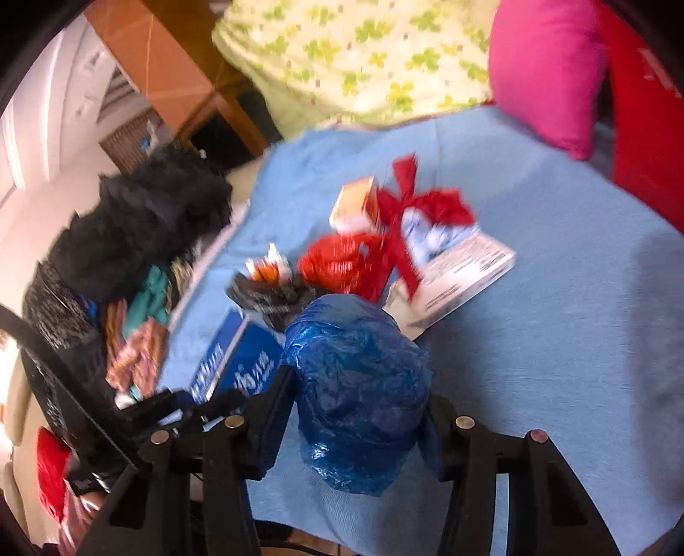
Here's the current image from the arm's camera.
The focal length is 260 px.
Compute the norm of the vector from pixel (203, 294) to pixel (244, 145). In centimeters, please.
=> 77.1
Identify whichever of pixel (359, 195) and pixel (244, 145) lies farther from the camera.
=> pixel (244, 145)
How far is pixel (203, 294) from me, looking through this camera? In centimeters, please.
=> 49.4
Give me the direct distance from pixel (274, 114) to pixel (513, 199). In centimeters, please.
=> 108.8
Can you measure pixel (359, 195) to pixel (225, 130)? In centimeters, please.
=> 96.5
Quick sanity check: pixel (225, 130) more than 51 cm out from the camera? True or false?
=> True.
Verify: pixel (513, 199) has smaller depth from the camera than pixel (274, 114). True or false?
=> True.
Work out how far pixel (499, 220) is from the camera's viewpoint. In centimeters, please.
=> 24.2
